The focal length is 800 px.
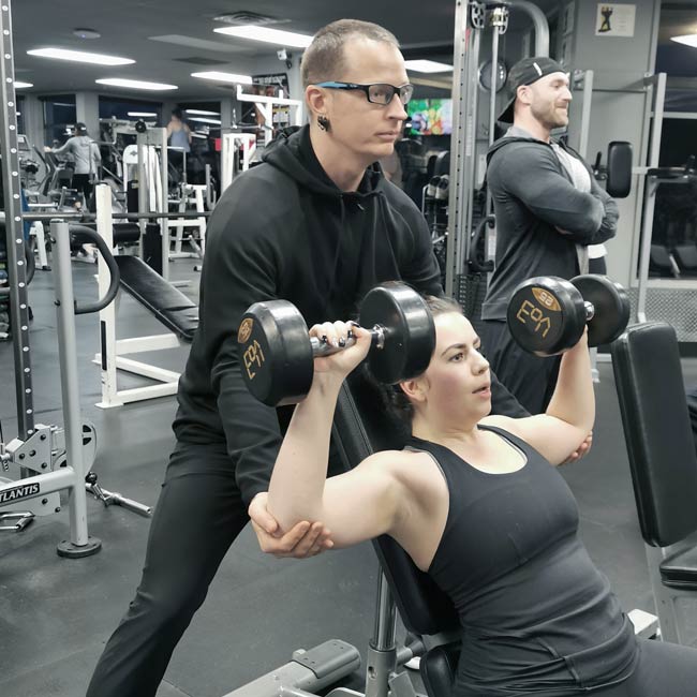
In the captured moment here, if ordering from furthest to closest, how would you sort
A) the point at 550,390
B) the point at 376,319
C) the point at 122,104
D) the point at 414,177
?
the point at 122,104
the point at 414,177
the point at 550,390
the point at 376,319

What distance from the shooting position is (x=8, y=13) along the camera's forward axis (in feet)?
7.43

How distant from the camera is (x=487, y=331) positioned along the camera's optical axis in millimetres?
2617

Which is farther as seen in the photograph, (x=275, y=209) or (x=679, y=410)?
(x=679, y=410)

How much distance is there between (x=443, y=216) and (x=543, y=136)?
3640 mm

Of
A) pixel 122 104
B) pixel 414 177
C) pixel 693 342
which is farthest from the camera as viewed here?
pixel 122 104

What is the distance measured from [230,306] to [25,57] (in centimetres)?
1159

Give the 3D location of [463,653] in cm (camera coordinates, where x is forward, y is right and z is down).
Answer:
(115, 17, 44)

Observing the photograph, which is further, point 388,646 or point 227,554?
point 227,554

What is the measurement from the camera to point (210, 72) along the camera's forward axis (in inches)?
474

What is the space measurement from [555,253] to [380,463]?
1608 mm

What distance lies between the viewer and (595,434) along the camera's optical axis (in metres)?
3.79

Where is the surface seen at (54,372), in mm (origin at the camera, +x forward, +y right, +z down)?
(4883, -1805, 148)

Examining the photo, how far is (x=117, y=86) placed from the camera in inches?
567

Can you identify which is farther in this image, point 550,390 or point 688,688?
point 550,390

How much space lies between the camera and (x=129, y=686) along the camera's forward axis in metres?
1.28

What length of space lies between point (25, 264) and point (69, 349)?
0.28m

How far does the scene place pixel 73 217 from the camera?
106 inches

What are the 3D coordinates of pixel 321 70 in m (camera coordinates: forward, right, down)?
(1.31, -0.05, -0.46)

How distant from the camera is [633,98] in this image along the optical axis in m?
5.35

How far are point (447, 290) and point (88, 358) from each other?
2868 millimetres

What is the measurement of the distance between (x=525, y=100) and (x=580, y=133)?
2204 mm

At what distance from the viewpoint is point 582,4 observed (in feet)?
17.5
